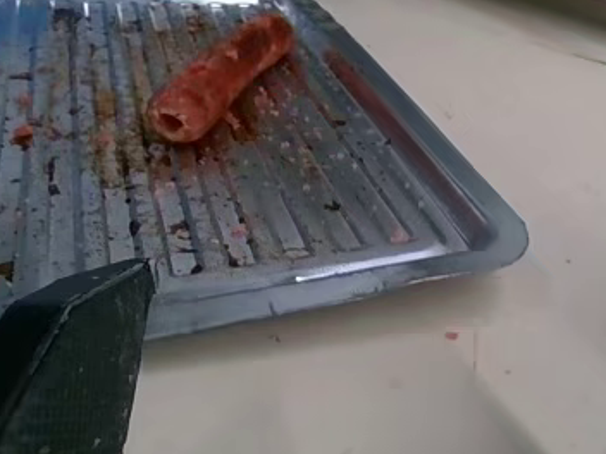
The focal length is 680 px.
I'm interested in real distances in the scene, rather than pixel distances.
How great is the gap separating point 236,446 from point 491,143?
0.136 m

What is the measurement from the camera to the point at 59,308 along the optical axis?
0.075m

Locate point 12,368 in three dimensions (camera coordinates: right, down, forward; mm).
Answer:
(-28, 14, 67)

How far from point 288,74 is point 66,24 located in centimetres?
8.7

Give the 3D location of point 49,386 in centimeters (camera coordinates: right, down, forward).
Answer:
(-2.5, 1.6, 6.8)

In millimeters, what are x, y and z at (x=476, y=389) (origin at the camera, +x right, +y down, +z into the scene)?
(32, 30, 124)

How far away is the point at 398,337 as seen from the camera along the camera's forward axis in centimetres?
13.3

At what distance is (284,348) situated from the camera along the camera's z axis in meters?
0.128

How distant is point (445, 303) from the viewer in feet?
0.465

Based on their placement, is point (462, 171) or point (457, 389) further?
point (462, 171)

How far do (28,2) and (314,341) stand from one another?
0.697ft

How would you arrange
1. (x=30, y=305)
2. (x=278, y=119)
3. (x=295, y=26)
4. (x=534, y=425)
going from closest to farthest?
(x=30, y=305), (x=534, y=425), (x=278, y=119), (x=295, y=26)

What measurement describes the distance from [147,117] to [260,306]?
0.275 feet

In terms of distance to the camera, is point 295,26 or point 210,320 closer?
point 210,320

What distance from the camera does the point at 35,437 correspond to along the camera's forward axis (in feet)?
0.214

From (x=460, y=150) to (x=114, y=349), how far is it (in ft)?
0.466

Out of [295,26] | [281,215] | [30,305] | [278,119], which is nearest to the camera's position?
[30,305]

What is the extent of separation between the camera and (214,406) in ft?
0.383

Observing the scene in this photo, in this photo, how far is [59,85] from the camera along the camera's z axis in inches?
8.54

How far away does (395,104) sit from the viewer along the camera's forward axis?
0.686 ft

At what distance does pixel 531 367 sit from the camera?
0.129 m

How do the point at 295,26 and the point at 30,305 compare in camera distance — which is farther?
the point at 295,26
